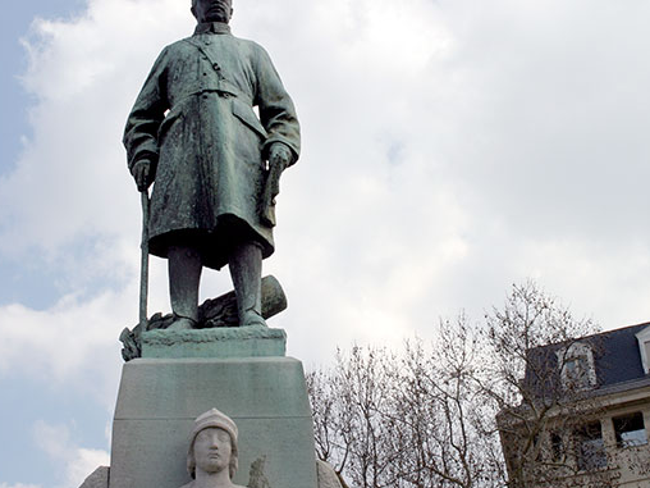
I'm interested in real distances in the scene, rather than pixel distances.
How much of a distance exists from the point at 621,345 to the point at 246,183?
3290 cm

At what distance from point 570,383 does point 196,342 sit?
55.8 feet

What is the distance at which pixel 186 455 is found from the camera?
226 inches

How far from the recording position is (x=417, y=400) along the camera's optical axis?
866 inches

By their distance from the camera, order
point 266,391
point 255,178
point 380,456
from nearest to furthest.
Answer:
point 266,391, point 255,178, point 380,456

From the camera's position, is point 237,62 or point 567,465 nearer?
point 237,62

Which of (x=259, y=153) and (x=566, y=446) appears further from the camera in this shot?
(x=566, y=446)

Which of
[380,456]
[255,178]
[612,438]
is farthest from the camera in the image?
[612,438]

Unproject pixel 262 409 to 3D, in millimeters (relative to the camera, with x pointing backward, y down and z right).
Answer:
(-5920, 927, -349)

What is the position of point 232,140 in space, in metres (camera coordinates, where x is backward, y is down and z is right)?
(-6.98, -0.68, -0.61)

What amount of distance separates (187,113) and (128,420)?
7.34 feet

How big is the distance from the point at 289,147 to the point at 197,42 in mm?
1029

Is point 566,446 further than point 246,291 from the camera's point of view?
Yes

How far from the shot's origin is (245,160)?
7.00 meters

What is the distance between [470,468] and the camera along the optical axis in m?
20.9

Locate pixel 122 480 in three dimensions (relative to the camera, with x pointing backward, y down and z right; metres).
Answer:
(-5.70, 1.28, -1.10)

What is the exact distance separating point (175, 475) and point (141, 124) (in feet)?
8.60

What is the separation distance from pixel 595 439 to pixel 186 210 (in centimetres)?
2190

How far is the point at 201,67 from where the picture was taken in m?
7.23

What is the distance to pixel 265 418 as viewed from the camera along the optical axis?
5.90 meters

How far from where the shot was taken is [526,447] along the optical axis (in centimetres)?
2093

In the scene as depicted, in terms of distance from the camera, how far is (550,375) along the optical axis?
73.4 ft

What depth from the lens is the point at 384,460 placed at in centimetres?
2126
